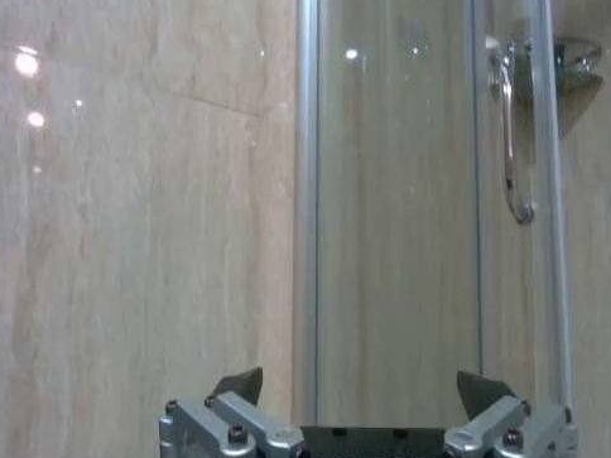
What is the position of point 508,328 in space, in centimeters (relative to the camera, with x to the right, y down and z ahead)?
(23.6, 8.6, 45.5)

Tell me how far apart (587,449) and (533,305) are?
70.8 centimetres

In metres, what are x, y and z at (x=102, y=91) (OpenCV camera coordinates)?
(-0.302, -0.155, 0.651)

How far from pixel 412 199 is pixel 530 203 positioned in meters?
0.173

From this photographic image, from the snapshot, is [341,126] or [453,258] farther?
[341,126]

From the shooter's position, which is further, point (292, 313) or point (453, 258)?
point (292, 313)

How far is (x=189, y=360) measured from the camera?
0.678m

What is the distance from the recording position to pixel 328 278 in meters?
0.746

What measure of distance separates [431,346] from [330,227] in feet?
0.907

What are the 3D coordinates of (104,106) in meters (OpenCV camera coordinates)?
(-0.300, -0.138, 0.650)

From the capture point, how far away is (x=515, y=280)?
0.454 m

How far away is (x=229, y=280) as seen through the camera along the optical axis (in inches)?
28.44

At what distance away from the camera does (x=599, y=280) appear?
106.4 centimetres

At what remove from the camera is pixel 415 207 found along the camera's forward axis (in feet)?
1.913

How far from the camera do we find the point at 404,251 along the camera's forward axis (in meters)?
0.596

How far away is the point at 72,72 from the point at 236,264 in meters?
0.323

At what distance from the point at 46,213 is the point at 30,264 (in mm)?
55

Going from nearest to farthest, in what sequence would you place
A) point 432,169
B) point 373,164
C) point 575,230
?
point 432,169, point 373,164, point 575,230

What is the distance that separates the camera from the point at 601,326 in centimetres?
104.8

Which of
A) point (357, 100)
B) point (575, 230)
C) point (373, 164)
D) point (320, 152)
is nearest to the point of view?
point (373, 164)

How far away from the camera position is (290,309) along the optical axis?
77.5cm

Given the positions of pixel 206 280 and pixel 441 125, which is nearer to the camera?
pixel 441 125

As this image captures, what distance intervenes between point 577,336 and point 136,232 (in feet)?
3.534
